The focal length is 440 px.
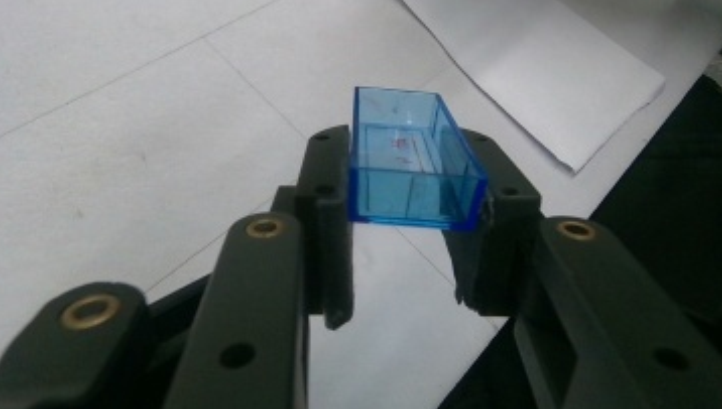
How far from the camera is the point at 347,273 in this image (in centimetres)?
9.0

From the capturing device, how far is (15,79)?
0.634ft

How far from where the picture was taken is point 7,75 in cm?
19.3

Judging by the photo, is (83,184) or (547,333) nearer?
(547,333)

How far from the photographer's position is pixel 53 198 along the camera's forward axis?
174 millimetres

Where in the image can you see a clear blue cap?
(410, 162)

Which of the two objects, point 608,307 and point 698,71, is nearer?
point 608,307

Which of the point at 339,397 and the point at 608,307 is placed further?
the point at 339,397

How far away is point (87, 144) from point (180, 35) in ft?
0.239

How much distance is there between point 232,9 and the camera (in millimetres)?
234

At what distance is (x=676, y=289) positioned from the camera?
0.210m

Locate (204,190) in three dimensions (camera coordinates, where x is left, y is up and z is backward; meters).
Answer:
(0.066, 0.006, -0.187)

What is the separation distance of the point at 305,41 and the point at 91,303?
19.8 centimetres

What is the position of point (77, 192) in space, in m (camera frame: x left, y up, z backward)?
(0.114, 0.005, -0.176)

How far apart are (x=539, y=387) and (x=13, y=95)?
0.749 feet

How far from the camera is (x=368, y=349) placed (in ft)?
0.559

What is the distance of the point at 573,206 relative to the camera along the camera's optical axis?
0.217 meters

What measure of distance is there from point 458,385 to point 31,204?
7.16 inches
